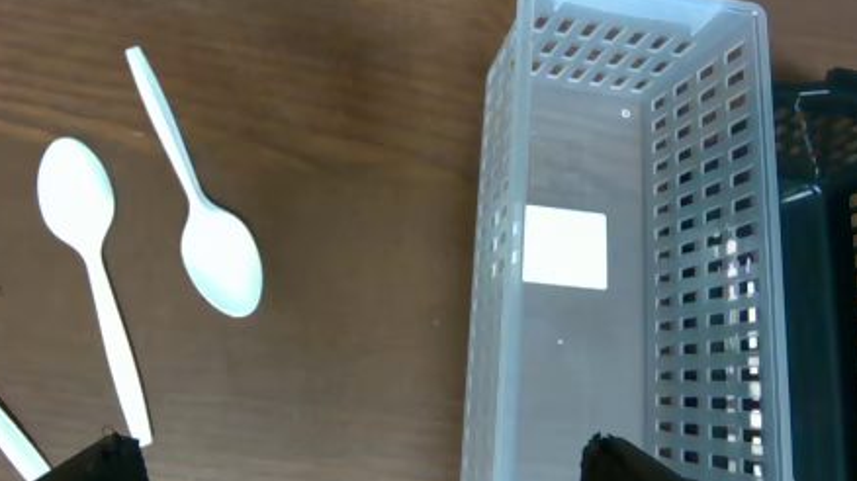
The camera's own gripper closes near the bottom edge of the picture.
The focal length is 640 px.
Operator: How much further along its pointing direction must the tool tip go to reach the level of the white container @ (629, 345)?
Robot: 23 cm
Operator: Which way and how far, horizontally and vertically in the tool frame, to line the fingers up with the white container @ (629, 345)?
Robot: right: 16 cm, then down: 14 cm
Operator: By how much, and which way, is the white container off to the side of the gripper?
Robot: right: 16 cm
